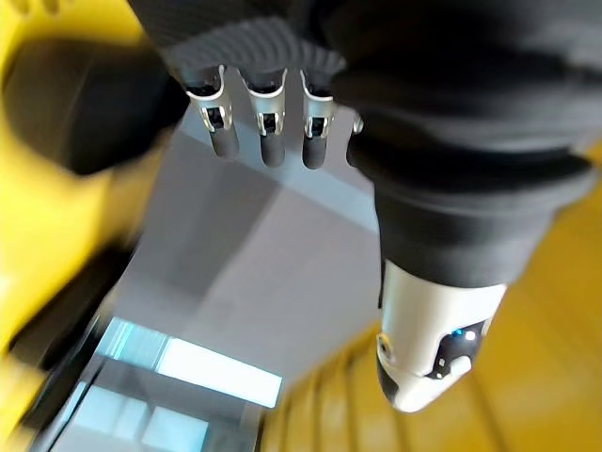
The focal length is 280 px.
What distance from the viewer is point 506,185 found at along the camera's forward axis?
0.057 meters

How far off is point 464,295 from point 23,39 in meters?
0.252

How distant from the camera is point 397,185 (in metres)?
0.068

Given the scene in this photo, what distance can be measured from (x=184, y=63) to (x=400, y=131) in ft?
0.205

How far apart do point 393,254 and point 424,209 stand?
0.100ft

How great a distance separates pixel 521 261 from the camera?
77 mm

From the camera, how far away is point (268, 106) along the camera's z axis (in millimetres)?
154

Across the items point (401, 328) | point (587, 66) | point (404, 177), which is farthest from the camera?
point (401, 328)

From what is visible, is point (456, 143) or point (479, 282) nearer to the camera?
point (456, 143)

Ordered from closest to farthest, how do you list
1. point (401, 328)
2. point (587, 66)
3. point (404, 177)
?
point (587, 66) → point (404, 177) → point (401, 328)

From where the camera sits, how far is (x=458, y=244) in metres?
0.075

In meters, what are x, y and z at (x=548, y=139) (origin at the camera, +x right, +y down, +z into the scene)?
(0.043, -0.017, 0.051)

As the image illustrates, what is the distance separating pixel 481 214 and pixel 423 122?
26 millimetres

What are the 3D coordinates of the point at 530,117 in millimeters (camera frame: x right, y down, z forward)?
(37, -19, 48)

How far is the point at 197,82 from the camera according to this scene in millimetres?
120

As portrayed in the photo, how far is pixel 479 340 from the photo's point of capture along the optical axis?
129mm

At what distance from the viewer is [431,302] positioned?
99 mm

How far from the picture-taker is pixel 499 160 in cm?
5.8

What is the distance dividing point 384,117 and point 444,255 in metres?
0.042

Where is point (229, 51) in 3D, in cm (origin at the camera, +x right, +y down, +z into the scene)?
(-2.0, -4.6, 7.3)

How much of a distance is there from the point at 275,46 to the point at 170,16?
2.6 cm

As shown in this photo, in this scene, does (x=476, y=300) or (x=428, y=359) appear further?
(x=428, y=359)

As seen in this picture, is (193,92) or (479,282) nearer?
(479,282)
